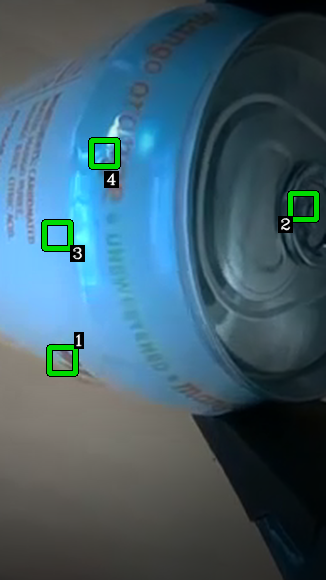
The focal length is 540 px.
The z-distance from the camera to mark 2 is 9cm.
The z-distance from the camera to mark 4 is 7cm.
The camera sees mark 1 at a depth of 10cm.
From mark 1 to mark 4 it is 4cm.
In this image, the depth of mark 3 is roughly 8cm.
